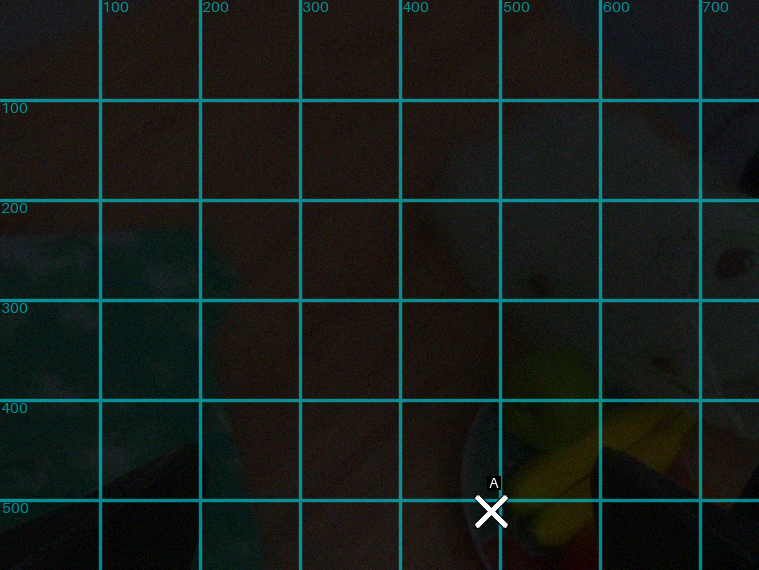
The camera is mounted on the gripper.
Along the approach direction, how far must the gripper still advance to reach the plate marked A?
The plate marked A is 18.7 cm ahead.
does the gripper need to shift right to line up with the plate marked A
yes
